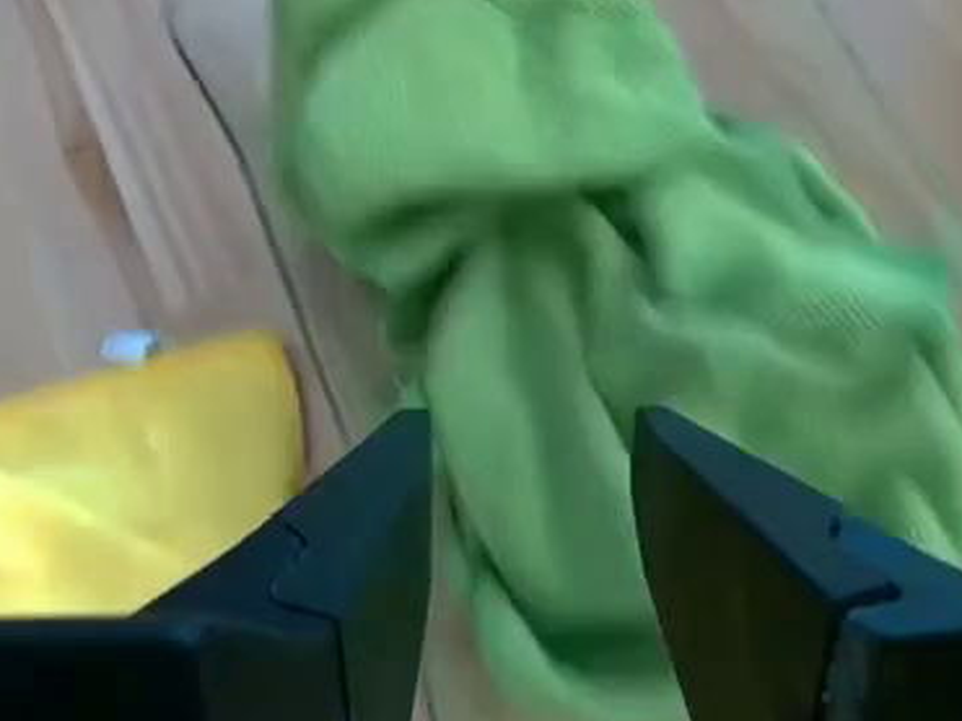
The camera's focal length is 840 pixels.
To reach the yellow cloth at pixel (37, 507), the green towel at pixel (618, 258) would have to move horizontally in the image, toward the left.
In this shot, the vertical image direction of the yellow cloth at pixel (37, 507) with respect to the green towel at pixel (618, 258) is down.
